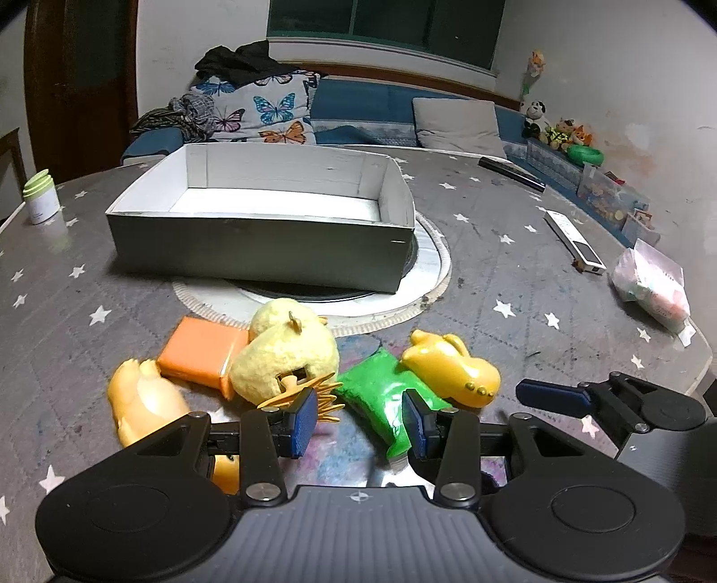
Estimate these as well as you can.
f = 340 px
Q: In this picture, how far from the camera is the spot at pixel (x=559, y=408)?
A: approx. 17.6 cm
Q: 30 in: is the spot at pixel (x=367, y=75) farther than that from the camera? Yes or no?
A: yes
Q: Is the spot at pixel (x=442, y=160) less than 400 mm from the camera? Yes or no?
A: no
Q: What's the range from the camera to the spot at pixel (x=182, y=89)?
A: approx. 138.7 cm
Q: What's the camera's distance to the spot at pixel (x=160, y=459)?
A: approx. 6.4 cm
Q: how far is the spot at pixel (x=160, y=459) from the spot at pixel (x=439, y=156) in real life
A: approx. 74.0 cm
